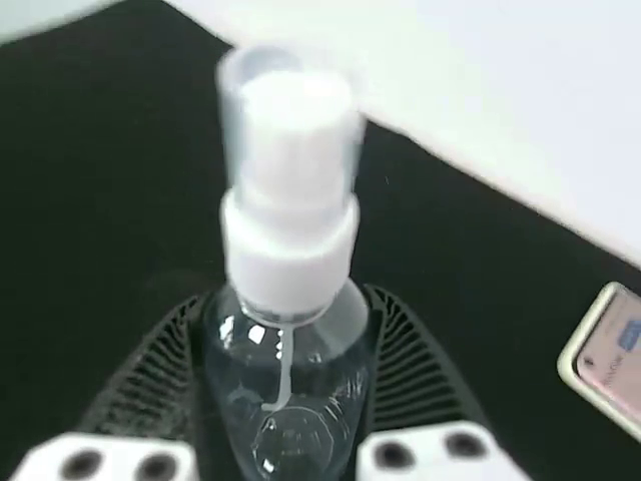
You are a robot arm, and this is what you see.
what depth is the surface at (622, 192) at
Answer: 28.1 centimeters
